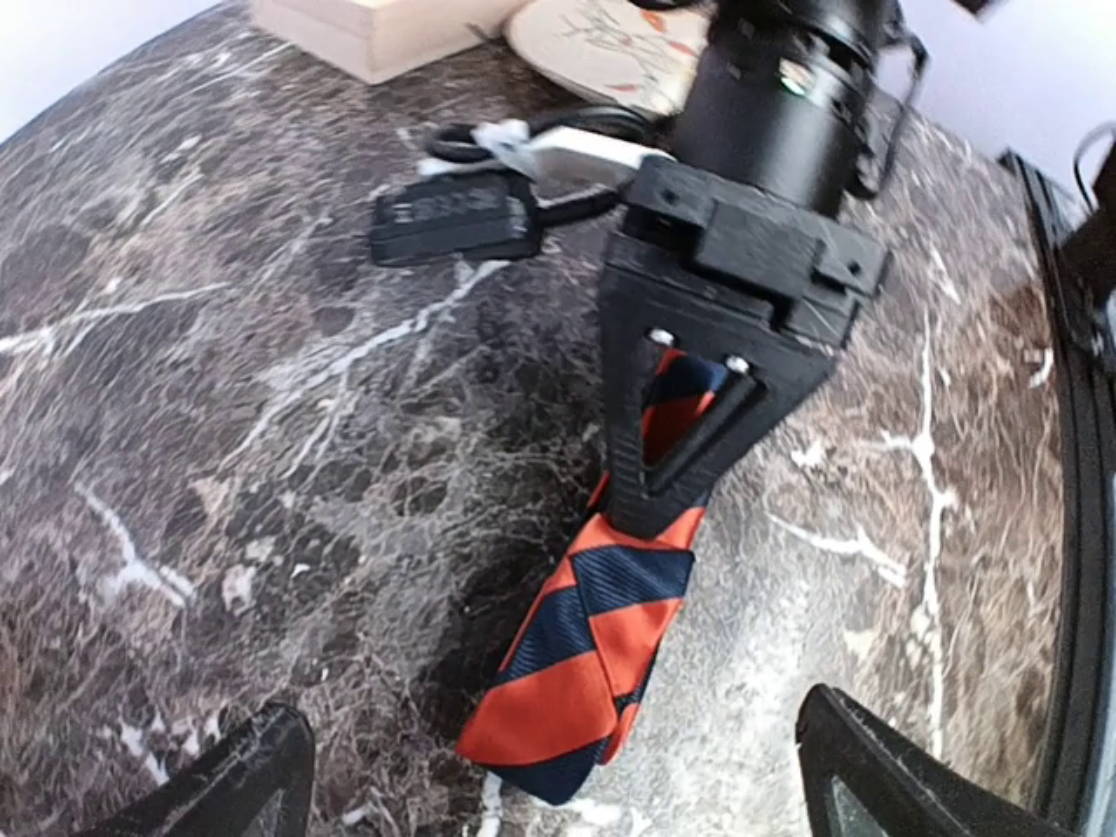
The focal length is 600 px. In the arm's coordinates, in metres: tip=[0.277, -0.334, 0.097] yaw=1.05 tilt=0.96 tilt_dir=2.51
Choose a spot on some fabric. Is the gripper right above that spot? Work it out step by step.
Fabric: pixel (560, 707)
Going straight down, the gripper lands at: (523, 738)
Offset right in the picture ~ 0.009 m
Offset up in the picture ~ 0.009 m
Picture right, in the arm's axes = (cos(yaw), sin(yaw)) = (cos(1.05), sin(1.05)) = (0.498, 0.867)
Picture up, in the arm's axes = (-sin(yaw), cos(yaw)) = (-0.867, 0.498)
Move = offset right * picture right + offset up * picture up = 0.009 * (0.498, 0.867) + 0.009 * (-0.867, 0.498) = (-0.003, 0.012) m
Target = tip + move = (0.277, -0.334) + (-0.003, 0.012) = (0.274, -0.322) m
Length of the move = sqrt((-0.003)**2 + 0.012**2) = 0.012 m
Lined up (within 0.02 m)? 0.012 < 0.02, so yes
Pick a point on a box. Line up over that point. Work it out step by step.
Box: pixel (377, 39)
Going straight down, the gripper lands at: (523, 738)
Offset right in the picture ~ -0.092 m
Offset up in the picture ~ 0.339 m
Picture right, in the arm's axes = (cos(yaw), sin(yaw)) = (cos(1.05), sin(1.05)) = (0.498, 0.867)
Picture up, in the arm's axes = (-sin(yaw), cos(yaw)) = (-0.867, 0.498)
Move = offset right * picture right + offset up * picture up = -0.092 * (0.498, 0.867) + 0.339 * (-0.867, 0.498) = (-0.340, 0.089) m
Target = tip + move = (0.277, -0.334) + (-0.340, 0.089) = (-0.063, -0.245) m
Length of the move = sqrt((-0.340)**2 + 0.089**2) = 0.351 m
Lined up before the move (within 0.02 m)? 0.351 >= 0.02, so no
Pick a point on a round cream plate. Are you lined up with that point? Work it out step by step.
Round cream plate: pixel (611, 51)
Going straight down, the gripper lands at: (523, 738)
Offset right in the picture ~ 0.056 m
Offset up in the picture ~ 0.401 m
Picture right, in the arm's axes = (cos(yaw), sin(yaw)) = (cos(1.05), sin(1.05)) = (0.498, 0.867)
Picture up, in the arm's axes = (-sin(yaw), cos(yaw)) = (-0.867, 0.498)
Move = offset right * picture right + offset up * picture up = 0.056 * (0.498, 0.867) + 0.401 * (-0.867, 0.498) = (-0.320, 0.248) m
Target = tip + move = (0.277, -0.334) + (-0.320, 0.248) = (-0.043, -0.086) m
Length of the move = sqrt((-0.320)**2 + 0.248**2) = 0.405 m
Lined up (within 0.02 m)? 0.405 >= 0.02, so no
